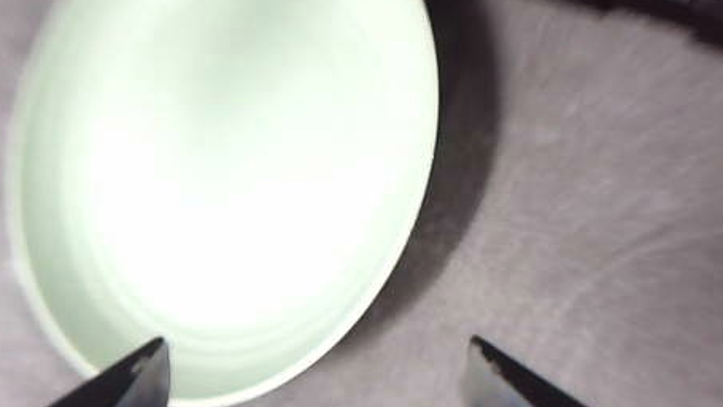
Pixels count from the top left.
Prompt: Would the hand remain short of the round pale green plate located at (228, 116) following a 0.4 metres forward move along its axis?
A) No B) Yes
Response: A

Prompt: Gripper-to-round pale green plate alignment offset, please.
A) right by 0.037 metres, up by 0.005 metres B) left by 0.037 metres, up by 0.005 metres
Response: B

